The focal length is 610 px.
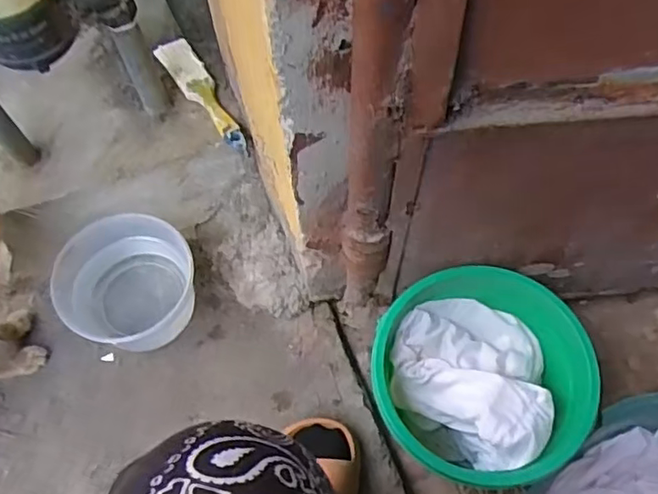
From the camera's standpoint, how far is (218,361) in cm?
69.0

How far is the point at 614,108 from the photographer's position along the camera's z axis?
39.0 cm

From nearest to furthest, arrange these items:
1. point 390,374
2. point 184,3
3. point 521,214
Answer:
point 521,214
point 390,374
point 184,3

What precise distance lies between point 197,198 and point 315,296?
184mm

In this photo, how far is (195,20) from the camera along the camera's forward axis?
31.30 inches

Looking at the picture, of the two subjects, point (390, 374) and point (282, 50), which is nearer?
point (282, 50)

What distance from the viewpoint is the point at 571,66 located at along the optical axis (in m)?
0.370

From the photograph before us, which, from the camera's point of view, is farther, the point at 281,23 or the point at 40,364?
the point at 40,364

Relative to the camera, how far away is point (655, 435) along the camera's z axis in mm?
597

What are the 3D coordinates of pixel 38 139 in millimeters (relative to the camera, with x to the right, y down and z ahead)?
(-324, -120, 682)

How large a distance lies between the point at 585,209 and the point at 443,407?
219 millimetres

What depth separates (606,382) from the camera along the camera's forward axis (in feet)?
2.318

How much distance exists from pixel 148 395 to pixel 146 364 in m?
0.042

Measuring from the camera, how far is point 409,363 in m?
0.583

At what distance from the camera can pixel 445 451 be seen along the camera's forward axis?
0.612 m

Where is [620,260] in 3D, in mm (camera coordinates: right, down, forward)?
(290, 13, 609)

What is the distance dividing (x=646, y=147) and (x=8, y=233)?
0.618m

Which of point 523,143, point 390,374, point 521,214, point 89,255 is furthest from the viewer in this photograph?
point 89,255

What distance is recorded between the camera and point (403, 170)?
1.463ft

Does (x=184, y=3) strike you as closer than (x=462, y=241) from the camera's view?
No

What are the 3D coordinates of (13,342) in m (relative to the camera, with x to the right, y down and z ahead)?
(-0.362, 0.109, 0.701)

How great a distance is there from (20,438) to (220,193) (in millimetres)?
341

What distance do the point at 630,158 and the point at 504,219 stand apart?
10.8cm
